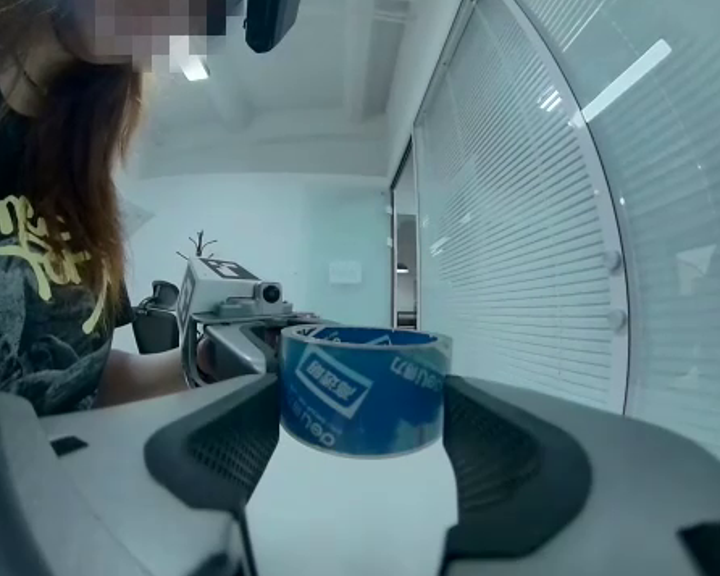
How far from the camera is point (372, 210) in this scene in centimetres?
240.0

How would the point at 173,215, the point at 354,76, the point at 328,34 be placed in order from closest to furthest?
the point at 328,34, the point at 354,76, the point at 173,215

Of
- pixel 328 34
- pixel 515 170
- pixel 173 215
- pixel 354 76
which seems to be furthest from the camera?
pixel 173 215

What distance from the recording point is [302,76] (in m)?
2.067

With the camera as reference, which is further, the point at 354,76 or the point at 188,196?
the point at 188,196

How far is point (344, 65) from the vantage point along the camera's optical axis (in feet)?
6.395

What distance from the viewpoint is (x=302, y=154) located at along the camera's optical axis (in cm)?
249.6

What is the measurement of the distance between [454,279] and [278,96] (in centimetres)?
296.9

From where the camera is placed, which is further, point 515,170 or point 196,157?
point 196,157

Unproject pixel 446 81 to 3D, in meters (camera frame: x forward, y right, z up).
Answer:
(0.957, 0.453, 1.062)

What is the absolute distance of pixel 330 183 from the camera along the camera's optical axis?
2.423m

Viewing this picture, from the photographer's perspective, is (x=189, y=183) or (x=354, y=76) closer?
(x=354, y=76)

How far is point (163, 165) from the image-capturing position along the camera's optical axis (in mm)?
2394

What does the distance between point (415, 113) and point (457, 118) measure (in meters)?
0.643

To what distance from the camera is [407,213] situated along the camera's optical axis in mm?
2501

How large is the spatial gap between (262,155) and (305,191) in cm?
77.1

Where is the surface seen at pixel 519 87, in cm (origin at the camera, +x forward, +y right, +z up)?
(47.4, 45.5, 55.3)

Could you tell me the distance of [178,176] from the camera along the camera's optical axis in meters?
2.366

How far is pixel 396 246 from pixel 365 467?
6.916 feet

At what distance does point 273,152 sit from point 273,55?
107.3 centimetres

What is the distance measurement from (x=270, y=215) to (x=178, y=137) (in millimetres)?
1978

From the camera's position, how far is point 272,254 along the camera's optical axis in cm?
229.9

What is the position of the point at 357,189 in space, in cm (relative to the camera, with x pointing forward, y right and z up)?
(242.6, -2.7, 103.7)
